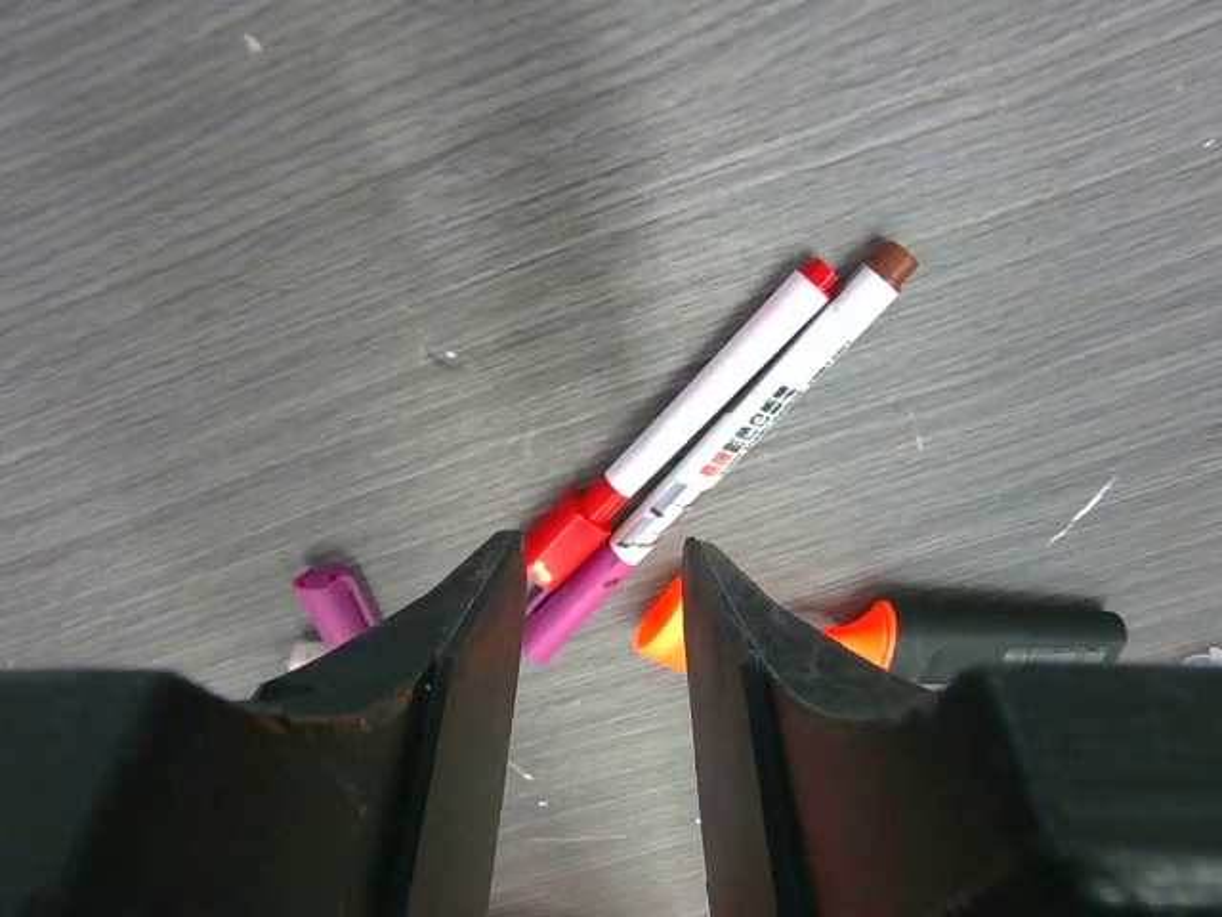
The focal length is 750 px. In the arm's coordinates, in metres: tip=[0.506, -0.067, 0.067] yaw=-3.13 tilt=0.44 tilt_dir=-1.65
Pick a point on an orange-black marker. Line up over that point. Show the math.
Orange-black marker: at (923, 635)
Spot straight below the gripper: (595, 452)
Offset right in the picture ≈ 0.090 m
Offset up in the picture ≈ -0.052 m
Picture right, in the arm's axes = (cos(yaw), sin(yaw)) = (cos(-3.13), sin(-3.13)) = (-1.000, -0.012)
Picture up, in the arm's axes = (-sin(yaw), cos(yaw)) = (0.012, -1.000)
Move = offset right × picture right + offset up × picture up = 0.090 × (-1.000, -0.012) + (-0.052) × (0.012, -1.000) = (-0.091, 0.051) m
New position = tip + move = (0.506, -0.067) + (-0.091, 0.051) = (0.415, -0.016) m
Distance to move = √((-0.091)² + 0.051²) = 0.104 m
Lined up before the move (within 0.02 m)? 0.104 ≥ 0.02, so no
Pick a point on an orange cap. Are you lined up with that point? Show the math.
Orange cap: at (659, 635)
Spot straight below the gripper: (595, 452)
Offset right in the picture ≈ 0.017 m
Offset up in the picture ≈ -0.049 m
Picture right, in the arm's axes = (cos(yaw), sin(yaw)) = (cos(-3.13), sin(-3.13)) = (-1.000, -0.012)
Picture up, in the arm's axes = (-sin(yaw), cos(yaw)) = (0.012, -1.000)
Move = offset right × picture right + offset up × picture up = 0.017 × (-1.000, -0.012) + (-0.049) × (0.012, -1.000) = (-0.018, 0.049) m
New position = tip + move = (0.506, -0.067) + (-0.018, 0.049) = (0.488, -0.018) m
Distance to move = √((-0.018)² + 0.049²) = 0.052 m
Lined up (within 0.02 m)? 0.052 ≥ 0.02, so no
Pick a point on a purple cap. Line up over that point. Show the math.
Purple cap: at (329, 591)
Spot straight below the gripper: (595, 452)
Offset right in the picture ≈ -0.069 m
Offset up in the picture ≈ -0.036 m
Picture right, in the arm's axes = (cos(yaw), sin(yaw)) = (cos(-3.13), sin(-3.13)) = (-1.000, -0.012)
Picture up, in the arm's axes = (-sin(yaw), cos(yaw)) = (0.012, -1.000)
Move = offset right × picture right + offset up × picture up = -0.069 × (-1.000, -0.012) + (-0.036) × (0.012, -1.000) = (0.069, 0.037) m
New position = tip + move = (0.506, -0.067) + (0.069, 0.037) = (0.575, -0.030) m
Distance to move = √(0.069² + 0.037²) = 0.078 m
Lined up before the move (within 0.02 m)? 0.078 ≥ 0.02, so no
